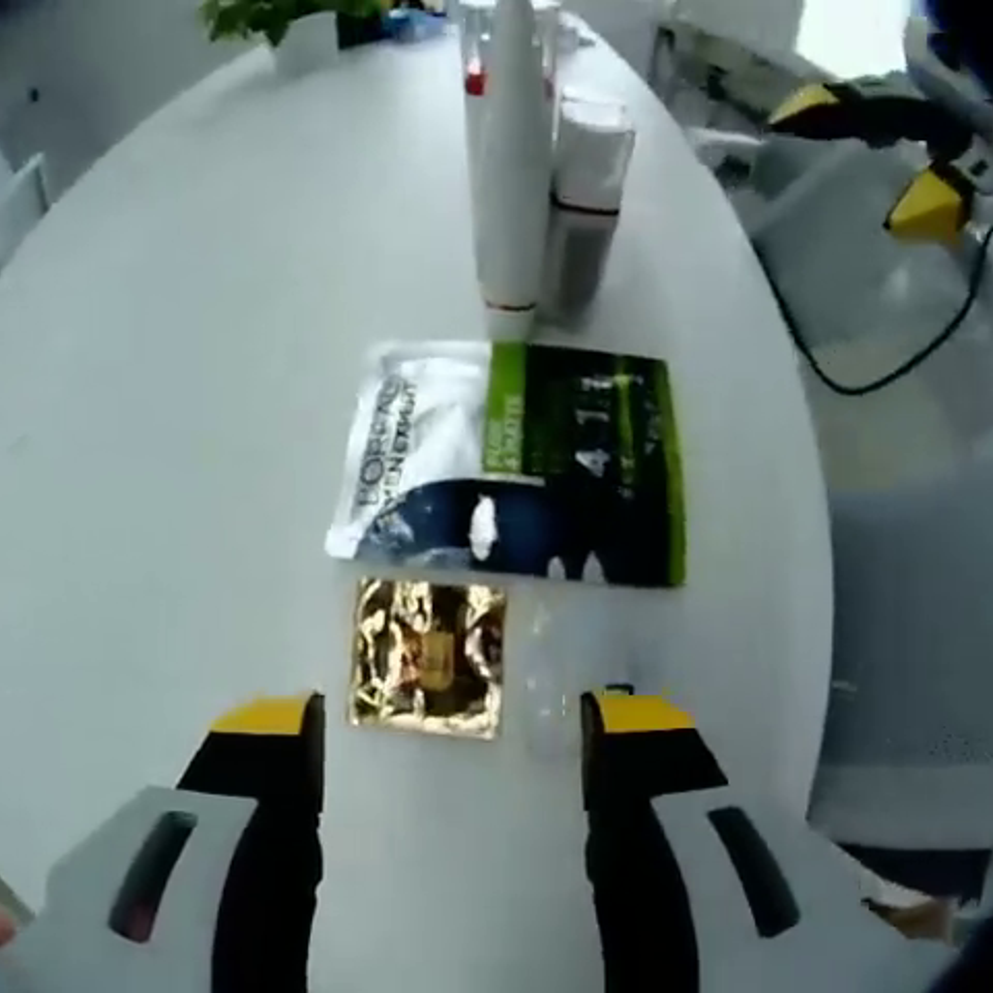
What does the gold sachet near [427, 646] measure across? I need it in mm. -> Around 63 millimetres, I'd say.
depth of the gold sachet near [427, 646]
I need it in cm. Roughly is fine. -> About 18 centimetres.
